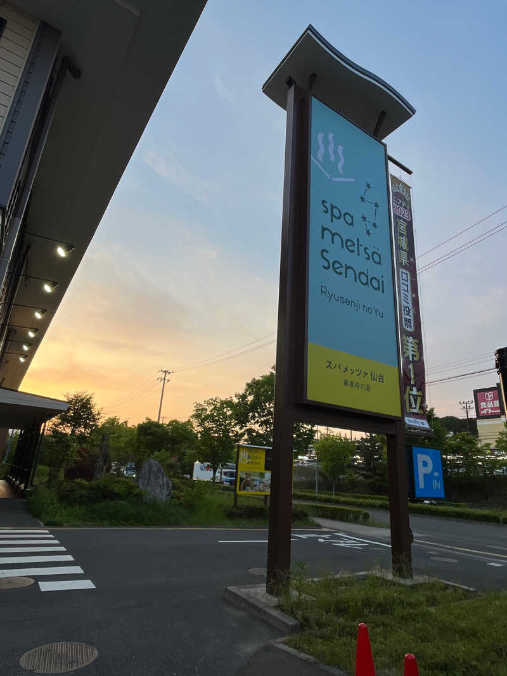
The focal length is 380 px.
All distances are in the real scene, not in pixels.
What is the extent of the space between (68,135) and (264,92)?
185 inches

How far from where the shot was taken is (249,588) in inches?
253

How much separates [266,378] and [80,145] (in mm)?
27598

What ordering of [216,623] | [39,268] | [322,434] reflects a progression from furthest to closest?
[322,434], [39,268], [216,623]

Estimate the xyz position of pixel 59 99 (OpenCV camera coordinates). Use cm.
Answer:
(-410, -503, 812)

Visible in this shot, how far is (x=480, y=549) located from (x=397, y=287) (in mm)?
12322

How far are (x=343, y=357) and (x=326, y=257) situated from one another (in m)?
2.06

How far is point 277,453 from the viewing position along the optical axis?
6.43 meters

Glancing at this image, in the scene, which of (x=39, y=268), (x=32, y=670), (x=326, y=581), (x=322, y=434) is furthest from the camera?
(x=322, y=434)

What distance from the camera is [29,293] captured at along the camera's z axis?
1591 centimetres

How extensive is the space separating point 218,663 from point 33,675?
181 cm

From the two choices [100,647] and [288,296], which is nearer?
[100,647]

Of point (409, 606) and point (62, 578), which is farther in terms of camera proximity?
point (62, 578)

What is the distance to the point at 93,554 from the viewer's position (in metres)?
9.01

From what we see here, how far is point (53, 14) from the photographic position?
6.76m

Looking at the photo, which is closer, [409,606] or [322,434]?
[409,606]

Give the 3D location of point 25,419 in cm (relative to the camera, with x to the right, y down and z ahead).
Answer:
(-1432, 514, 2417)

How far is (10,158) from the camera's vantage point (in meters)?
6.21

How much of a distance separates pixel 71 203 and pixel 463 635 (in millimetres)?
12260

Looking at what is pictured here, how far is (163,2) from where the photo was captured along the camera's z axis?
6445 millimetres

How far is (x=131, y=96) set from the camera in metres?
7.94

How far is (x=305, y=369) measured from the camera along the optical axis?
683cm

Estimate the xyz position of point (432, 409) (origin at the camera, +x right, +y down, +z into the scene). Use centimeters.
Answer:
(1811, 725, 3891)
